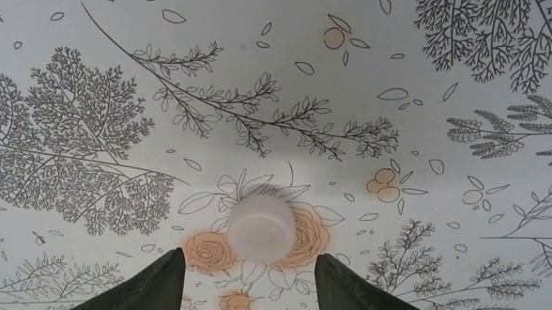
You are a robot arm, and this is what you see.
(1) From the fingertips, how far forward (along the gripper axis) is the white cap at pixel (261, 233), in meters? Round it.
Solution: 0.02 meters
